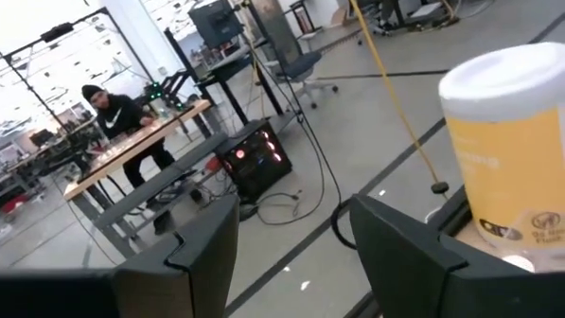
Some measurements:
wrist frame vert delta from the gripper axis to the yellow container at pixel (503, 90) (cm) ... up 1.4
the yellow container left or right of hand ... right
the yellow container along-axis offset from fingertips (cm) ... 17.3
